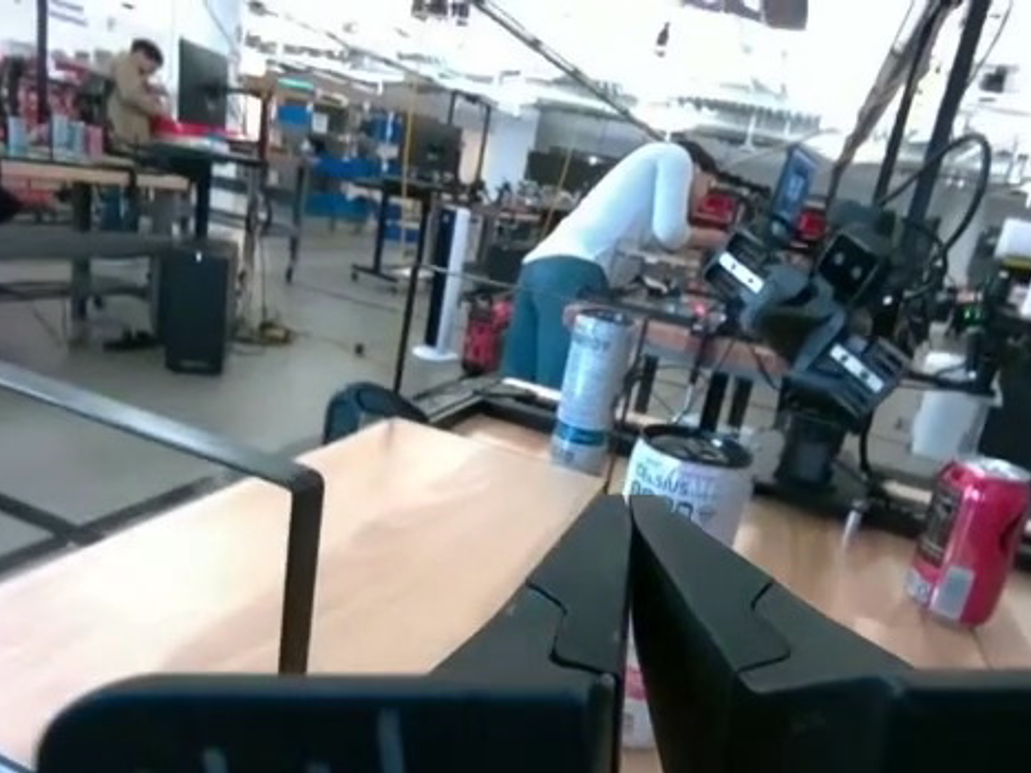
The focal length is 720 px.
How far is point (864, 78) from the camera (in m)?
4.088
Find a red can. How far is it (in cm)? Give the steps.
Position in the image: (981, 504)
Opposite edges: (943, 617), (995, 459)
Span in the image = √((995 − 943)² + (617 − 459)²) = 166 px
Real span ≈ 12.5 cm
Distance from the camera = focal length × real span / span in the image = 720 × 12.5 / 166 = 54.2 cm
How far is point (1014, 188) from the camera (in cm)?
402.8
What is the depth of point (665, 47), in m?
4.241
